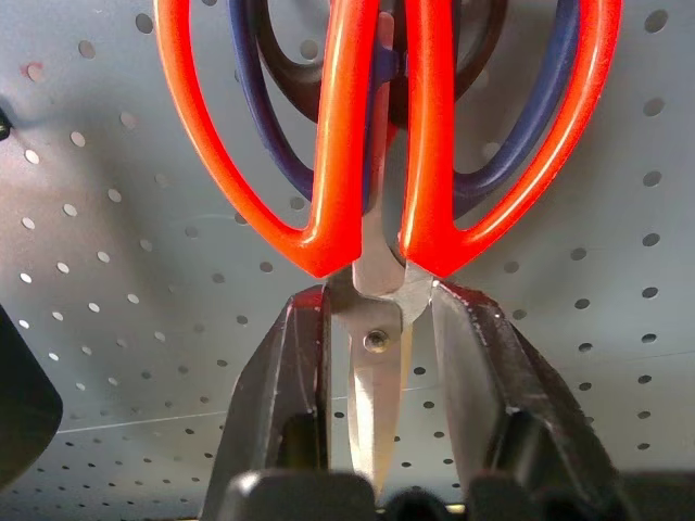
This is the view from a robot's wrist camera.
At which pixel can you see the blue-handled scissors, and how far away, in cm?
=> (529, 129), 10 cm
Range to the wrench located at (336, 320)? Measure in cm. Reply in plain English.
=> I can't spot any wrench.
